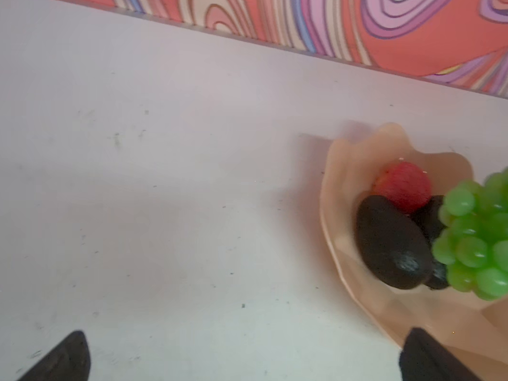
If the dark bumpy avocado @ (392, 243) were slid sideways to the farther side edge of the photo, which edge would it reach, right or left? Left
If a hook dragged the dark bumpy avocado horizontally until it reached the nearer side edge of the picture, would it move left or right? Right
